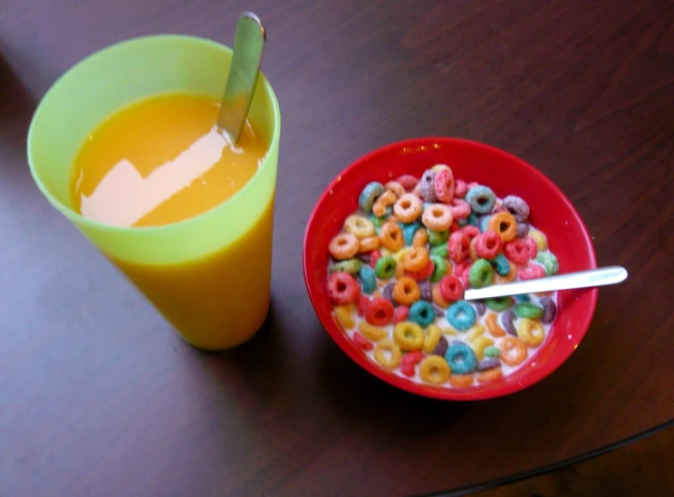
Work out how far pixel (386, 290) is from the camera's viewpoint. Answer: 0.442 m.
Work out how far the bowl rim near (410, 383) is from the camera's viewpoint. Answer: 0.390 m.
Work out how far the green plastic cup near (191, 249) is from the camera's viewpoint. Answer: 0.324 m.
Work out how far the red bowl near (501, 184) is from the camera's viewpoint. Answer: 0.476 m.
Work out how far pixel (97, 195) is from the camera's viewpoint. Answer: 0.359 m.
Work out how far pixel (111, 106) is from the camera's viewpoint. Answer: 0.370 m.
